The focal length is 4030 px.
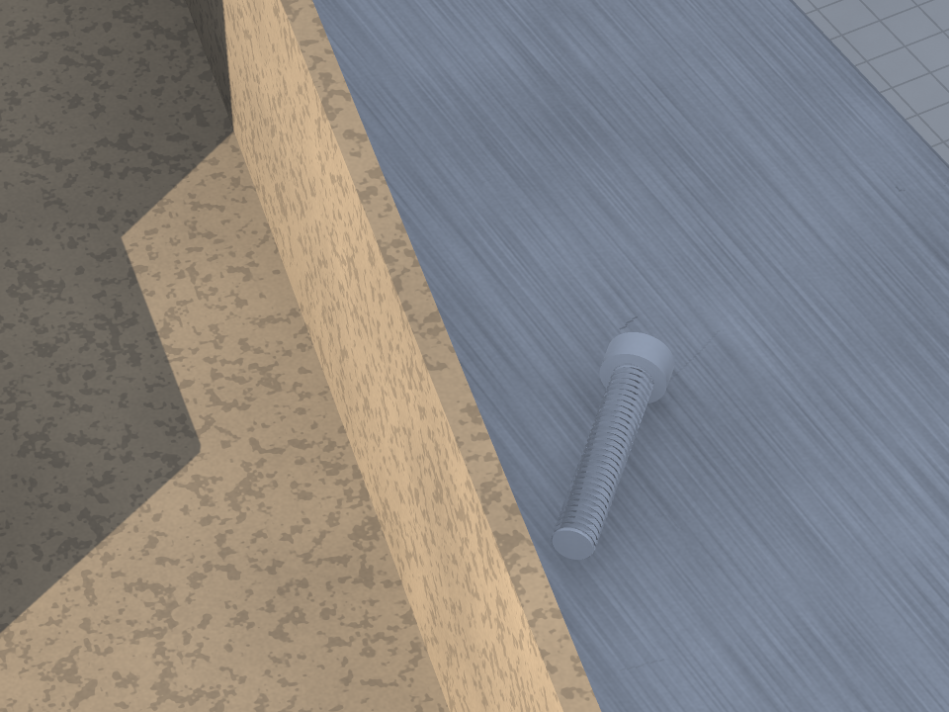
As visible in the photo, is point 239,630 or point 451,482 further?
point 239,630

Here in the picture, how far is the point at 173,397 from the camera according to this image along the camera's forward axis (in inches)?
28.37

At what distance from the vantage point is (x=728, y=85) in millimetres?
783

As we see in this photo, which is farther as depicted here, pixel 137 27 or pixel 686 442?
pixel 137 27

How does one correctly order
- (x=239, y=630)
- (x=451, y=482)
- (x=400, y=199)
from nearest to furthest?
(x=451, y=482)
(x=239, y=630)
(x=400, y=199)

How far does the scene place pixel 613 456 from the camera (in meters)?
0.701

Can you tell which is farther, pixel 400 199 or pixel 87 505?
pixel 400 199

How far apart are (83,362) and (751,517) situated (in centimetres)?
12.4

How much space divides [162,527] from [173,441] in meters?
0.020

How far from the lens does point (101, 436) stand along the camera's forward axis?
2.342ft

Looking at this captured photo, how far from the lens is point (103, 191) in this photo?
2.488 feet

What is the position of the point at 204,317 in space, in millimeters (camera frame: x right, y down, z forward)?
(-49, -7, 735)

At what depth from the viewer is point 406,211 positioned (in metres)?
0.758

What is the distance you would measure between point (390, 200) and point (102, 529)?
8.9 centimetres

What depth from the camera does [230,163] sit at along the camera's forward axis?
76.3 cm

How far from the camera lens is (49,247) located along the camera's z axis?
2.453 ft

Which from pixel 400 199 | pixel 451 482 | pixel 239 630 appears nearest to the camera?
pixel 451 482

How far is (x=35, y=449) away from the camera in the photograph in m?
0.712

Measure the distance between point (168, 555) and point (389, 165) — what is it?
4.25 inches

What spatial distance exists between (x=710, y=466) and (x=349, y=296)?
0.076 meters

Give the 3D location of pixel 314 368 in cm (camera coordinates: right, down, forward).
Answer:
(-2.9, 0.2, 72.5)

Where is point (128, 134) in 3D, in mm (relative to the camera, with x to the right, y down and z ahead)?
(-66, -42, 769)

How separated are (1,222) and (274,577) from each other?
0.340 feet
